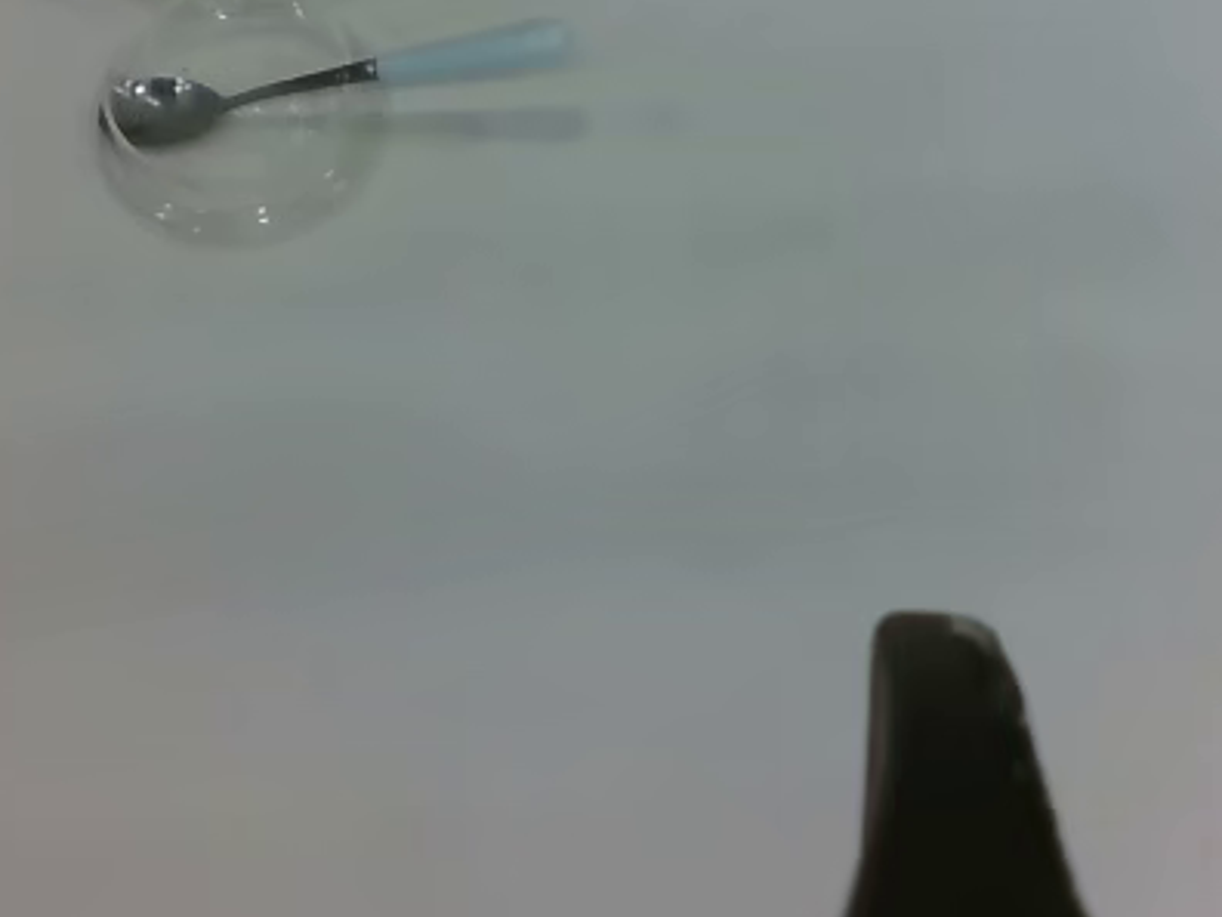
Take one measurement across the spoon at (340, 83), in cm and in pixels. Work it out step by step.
Actual size ≈ 14.4 cm
Edges: (100, 118), (570, 51)
Size in the image = sqrt((570 - 100)^2 + (118 - 51)^2) = 475 px
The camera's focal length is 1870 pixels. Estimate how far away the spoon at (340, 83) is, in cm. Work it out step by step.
Depth = focal length * actual size / size in the image = 1870 * 14.4 / 475 = 56.7 cm
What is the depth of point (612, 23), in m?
0.588
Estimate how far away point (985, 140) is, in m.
0.560
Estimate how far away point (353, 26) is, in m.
0.590
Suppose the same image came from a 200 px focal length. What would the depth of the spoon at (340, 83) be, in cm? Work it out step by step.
Depth = focal length * actual size / size in the image = 200 * 14.4 / 475 = 6.1 cm
